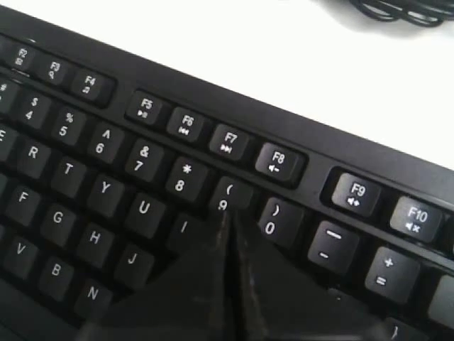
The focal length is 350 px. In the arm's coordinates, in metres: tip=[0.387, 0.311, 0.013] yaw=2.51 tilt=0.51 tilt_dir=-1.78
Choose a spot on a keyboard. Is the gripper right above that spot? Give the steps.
Keyboard: at (123, 148)
Going straight down, the gripper lands at: (234, 252)
Offset right in the image ≈ -0.046 m
Offset up in the image ≈ 0.038 m
Image right, in the arm's axes = (cos(yaw), sin(yaw)) = (cos(2.51), sin(2.51)) = (-0.807, 0.590)
Image up, in the arm's axes = (-sin(yaw), cos(yaw)) = (-0.590, -0.807)
Move = offset right × image right + offset up × image up = -0.046 × (-0.807, 0.590) + 0.038 × (-0.590, -0.807) = (0.015, -0.058) m
Goal = tip + move = (0.387, 0.311) + (0.015, -0.058) = (0.402, 0.253) m
Distance to move = √(0.015² + (-0.058)²) = 0.060 m
Lined up (within 0.02 m)? 0.060 ≥ 0.02, so no
